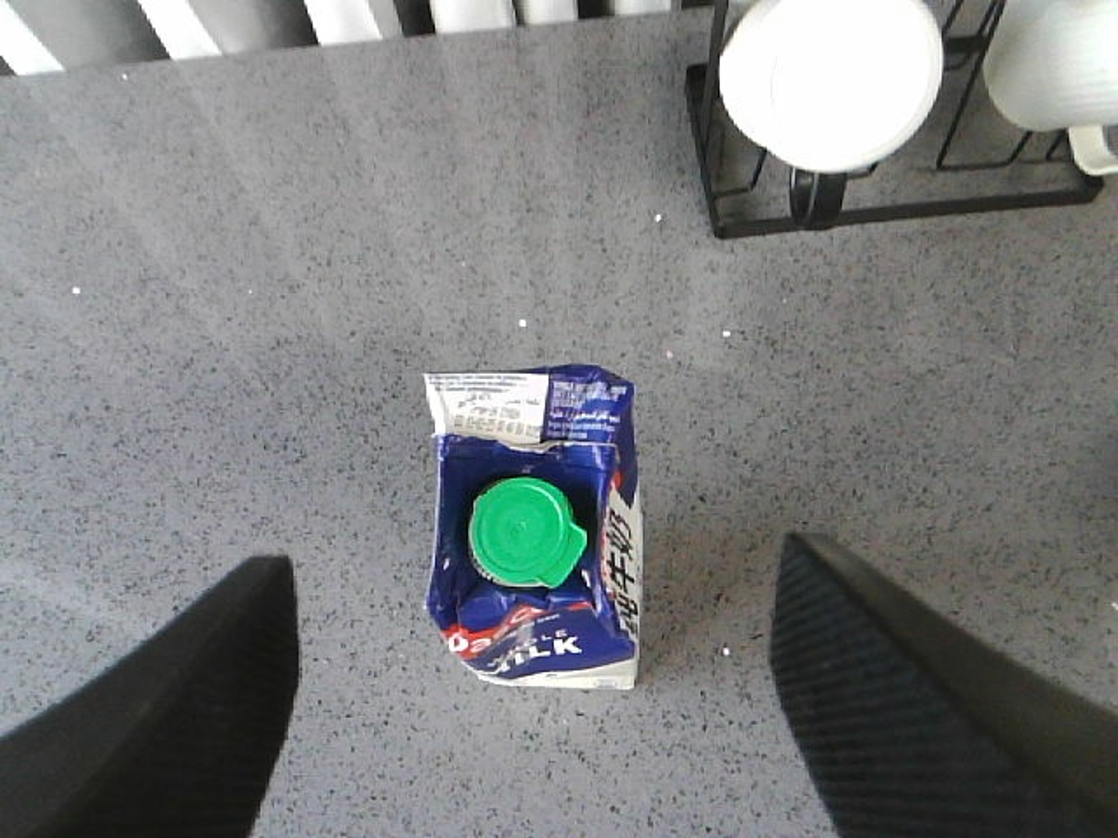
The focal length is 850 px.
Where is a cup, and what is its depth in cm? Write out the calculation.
Pixel: (828, 82)
Edge pixels: (729, 114), (926, 114)
Apparent span = 926 - 729 = 197 px
True span ~ 9.1 cm
Distance = focal length * true span / apparent span = 850 * 9.1 / 197 = 39.3 cm
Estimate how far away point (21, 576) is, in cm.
45.0
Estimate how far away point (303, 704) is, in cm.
41.6
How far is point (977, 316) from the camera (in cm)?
48.9
